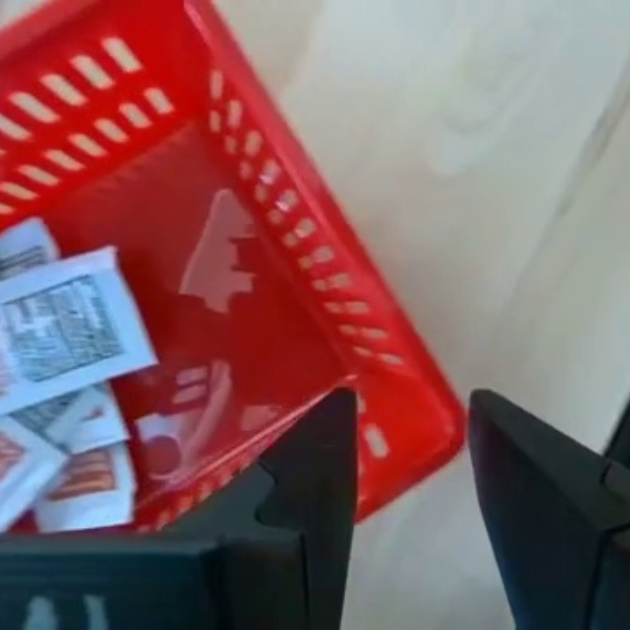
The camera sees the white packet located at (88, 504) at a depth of 0.16 metres.
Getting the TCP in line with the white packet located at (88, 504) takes 0.09 metres left and 0.05 metres down.
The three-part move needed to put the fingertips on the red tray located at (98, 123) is 0.08 metres left, 0.05 metres up and 0.05 metres forward.
